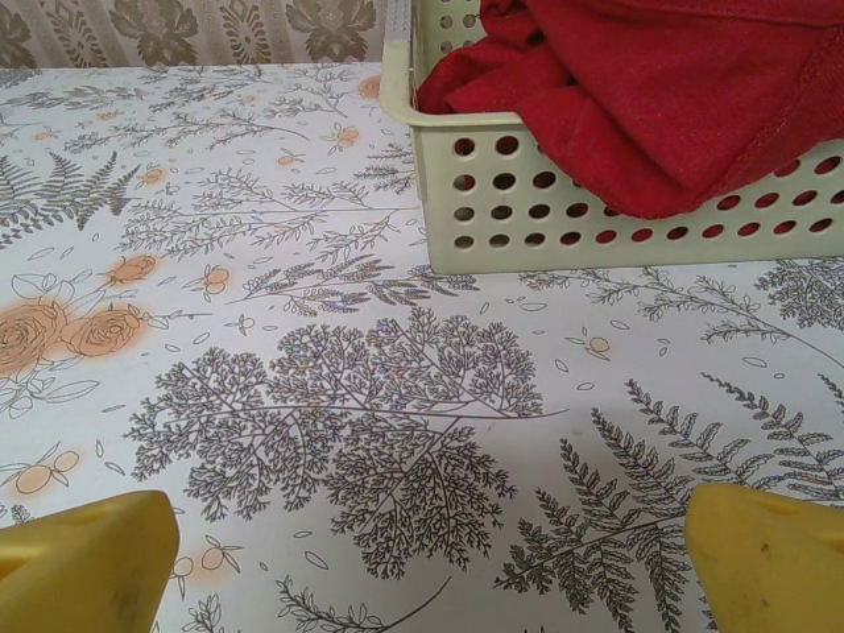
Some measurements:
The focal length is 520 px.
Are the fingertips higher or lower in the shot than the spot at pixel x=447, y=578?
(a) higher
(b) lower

(a)

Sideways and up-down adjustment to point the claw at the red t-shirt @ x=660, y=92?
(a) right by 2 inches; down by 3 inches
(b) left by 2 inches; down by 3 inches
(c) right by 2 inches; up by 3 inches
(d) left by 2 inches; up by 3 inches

(c)

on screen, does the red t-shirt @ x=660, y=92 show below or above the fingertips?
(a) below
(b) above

(b)

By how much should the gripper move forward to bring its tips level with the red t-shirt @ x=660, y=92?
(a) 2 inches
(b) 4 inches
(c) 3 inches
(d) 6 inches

(c)

